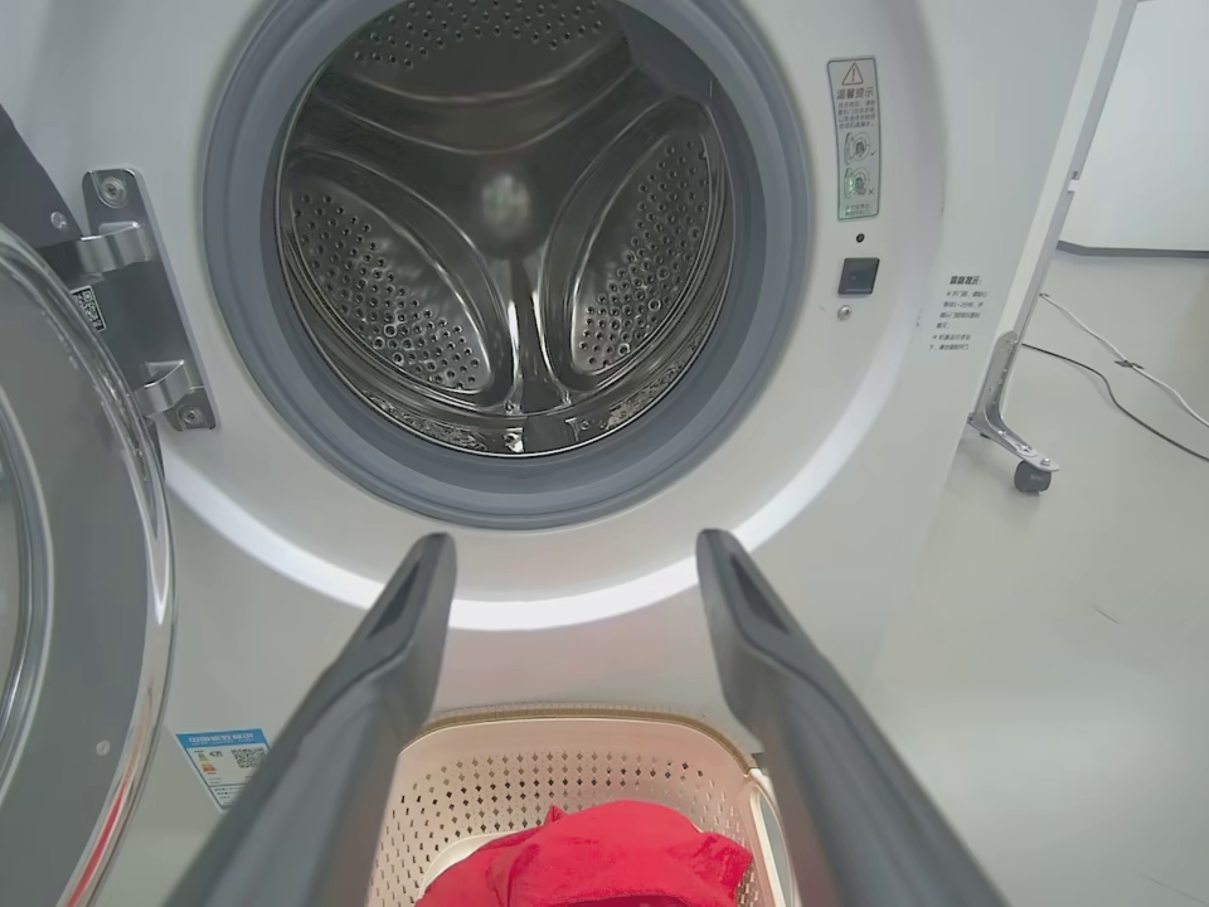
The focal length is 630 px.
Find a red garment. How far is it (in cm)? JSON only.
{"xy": [618, 854], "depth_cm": 35.7}
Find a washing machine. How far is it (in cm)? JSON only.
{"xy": [277, 285], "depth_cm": 33.0}
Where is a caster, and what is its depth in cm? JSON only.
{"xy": [1033, 480], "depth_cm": 98.5}
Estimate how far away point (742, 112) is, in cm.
30.2
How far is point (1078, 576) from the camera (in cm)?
80.6
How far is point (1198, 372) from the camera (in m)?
1.454
